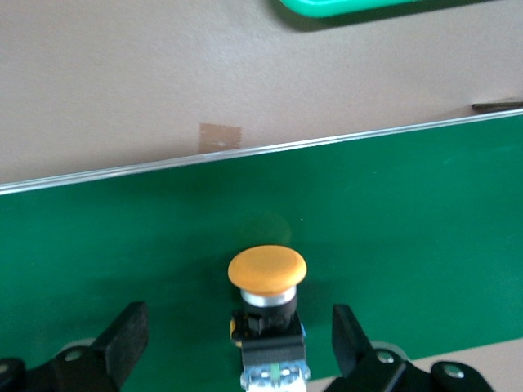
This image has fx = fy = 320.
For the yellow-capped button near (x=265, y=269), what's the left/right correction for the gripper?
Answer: Right 0.5 in.
